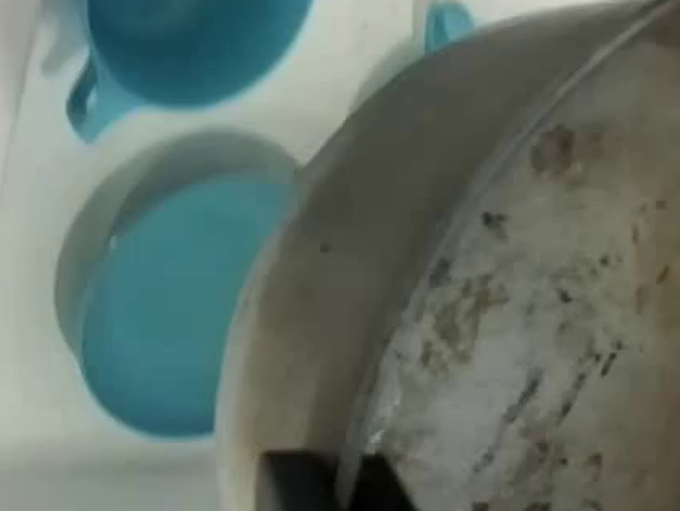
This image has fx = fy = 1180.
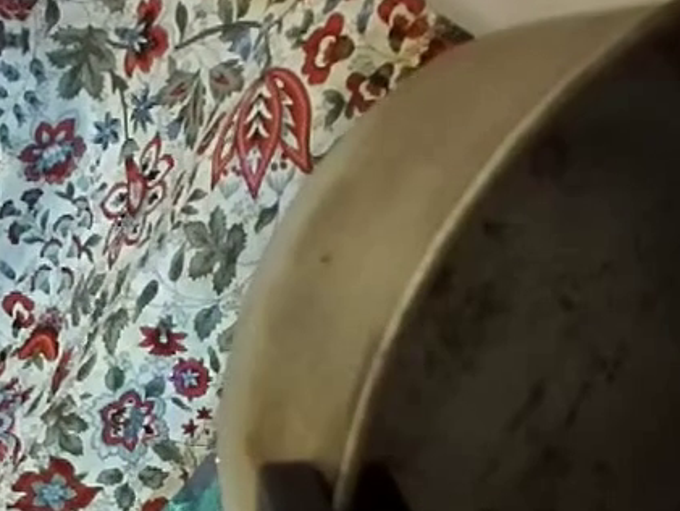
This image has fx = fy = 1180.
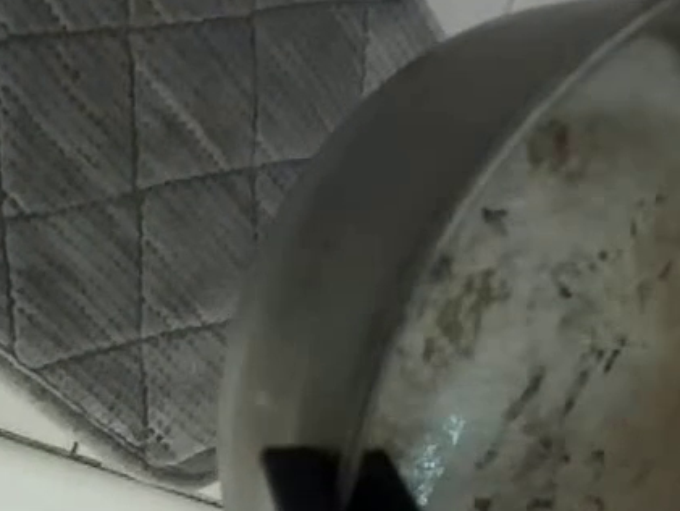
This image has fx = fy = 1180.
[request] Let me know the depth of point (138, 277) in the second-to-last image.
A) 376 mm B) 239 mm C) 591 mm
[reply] C
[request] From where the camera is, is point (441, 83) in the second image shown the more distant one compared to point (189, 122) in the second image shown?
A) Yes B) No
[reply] B
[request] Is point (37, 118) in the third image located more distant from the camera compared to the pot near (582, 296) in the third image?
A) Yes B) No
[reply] A
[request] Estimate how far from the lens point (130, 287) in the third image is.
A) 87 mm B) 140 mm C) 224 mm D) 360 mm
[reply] D
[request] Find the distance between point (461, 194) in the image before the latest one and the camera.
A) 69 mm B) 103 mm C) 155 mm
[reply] C
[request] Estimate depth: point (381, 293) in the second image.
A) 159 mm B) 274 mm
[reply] A
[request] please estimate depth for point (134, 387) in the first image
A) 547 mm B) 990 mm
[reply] A
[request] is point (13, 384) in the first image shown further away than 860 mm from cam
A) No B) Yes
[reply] A
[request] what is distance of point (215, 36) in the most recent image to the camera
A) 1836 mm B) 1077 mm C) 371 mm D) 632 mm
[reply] C
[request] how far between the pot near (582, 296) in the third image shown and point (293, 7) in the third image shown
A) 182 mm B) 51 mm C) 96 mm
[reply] A
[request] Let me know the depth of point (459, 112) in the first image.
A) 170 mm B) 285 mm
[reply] A
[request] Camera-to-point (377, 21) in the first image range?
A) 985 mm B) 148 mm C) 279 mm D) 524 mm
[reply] D
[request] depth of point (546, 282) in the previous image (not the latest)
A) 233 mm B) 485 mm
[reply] A
